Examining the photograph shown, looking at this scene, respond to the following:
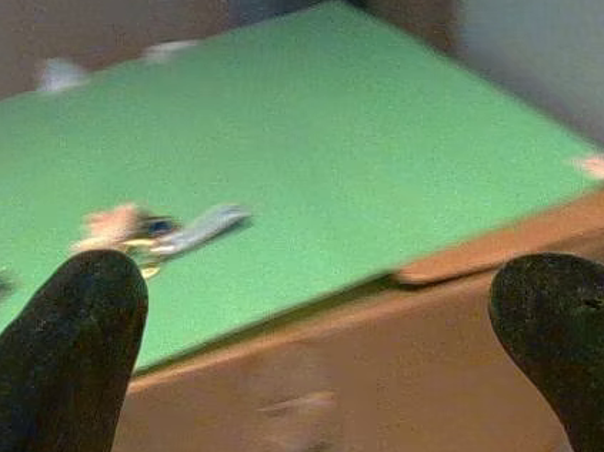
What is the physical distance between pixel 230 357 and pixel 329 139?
0.228 m

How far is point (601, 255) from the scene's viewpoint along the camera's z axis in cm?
41.4

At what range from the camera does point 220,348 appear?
348 millimetres

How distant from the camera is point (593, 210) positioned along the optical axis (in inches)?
16.30

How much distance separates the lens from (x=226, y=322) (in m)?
0.351

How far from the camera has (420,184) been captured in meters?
0.439

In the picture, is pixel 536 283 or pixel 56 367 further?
pixel 536 283

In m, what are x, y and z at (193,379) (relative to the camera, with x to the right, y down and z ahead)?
(-0.066, 0.093, 0.347)

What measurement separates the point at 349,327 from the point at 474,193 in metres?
0.144

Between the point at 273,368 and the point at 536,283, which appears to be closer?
the point at 536,283

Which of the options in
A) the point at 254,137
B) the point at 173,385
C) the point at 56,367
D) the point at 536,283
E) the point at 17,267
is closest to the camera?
the point at 56,367

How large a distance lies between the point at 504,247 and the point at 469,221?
3.0cm

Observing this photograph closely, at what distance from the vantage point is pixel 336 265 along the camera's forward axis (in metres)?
0.380

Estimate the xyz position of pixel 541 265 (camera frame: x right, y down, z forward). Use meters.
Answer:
(0.038, 0.006, 0.093)

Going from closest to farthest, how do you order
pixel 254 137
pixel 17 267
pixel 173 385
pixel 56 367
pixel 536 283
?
1. pixel 56 367
2. pixel 536 283
3. pixel 173 385
4. pixel 17 267
5. pixel 254 137

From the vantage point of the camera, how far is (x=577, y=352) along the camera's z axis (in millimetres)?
80

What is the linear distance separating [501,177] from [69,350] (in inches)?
16.25

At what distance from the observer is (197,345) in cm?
34.2

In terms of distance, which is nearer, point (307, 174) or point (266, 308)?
point (266, 308)

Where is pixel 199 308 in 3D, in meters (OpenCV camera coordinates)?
(-0.064, 0.052, 0.361)

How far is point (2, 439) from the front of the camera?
0.057m

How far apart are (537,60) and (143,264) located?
0.344 meters

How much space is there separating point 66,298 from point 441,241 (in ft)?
1.102
